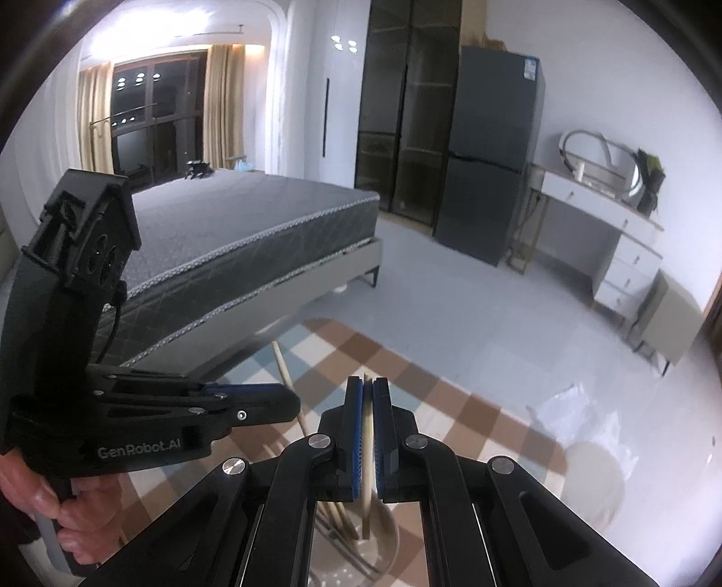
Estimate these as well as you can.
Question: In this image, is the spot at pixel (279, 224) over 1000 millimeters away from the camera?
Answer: No

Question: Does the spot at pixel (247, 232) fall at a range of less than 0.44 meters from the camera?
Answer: No

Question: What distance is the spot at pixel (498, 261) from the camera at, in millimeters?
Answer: 1655 millimeters

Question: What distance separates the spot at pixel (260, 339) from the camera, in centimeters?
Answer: 99.8 centimeters

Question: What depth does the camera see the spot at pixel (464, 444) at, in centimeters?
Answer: 37.4 centimeters

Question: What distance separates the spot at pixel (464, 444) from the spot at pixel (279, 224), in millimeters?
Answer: 747 millimeters

